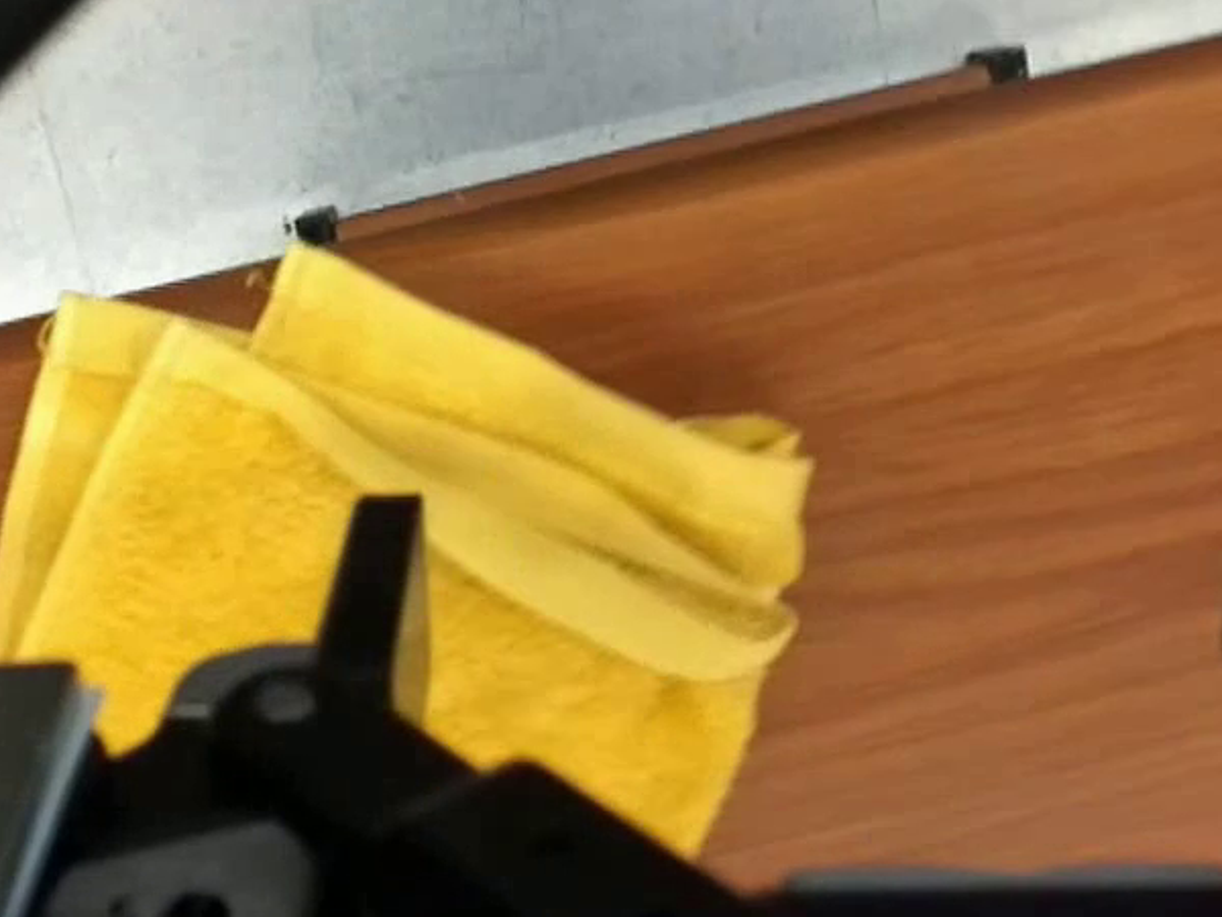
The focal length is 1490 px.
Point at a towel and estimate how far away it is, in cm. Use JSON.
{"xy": [497, 514], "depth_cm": 33.1}
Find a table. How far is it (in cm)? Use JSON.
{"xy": [1111, 310], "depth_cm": 35.8}
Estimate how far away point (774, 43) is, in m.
1.034
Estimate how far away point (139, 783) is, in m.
0.114
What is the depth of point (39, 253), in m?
1.030
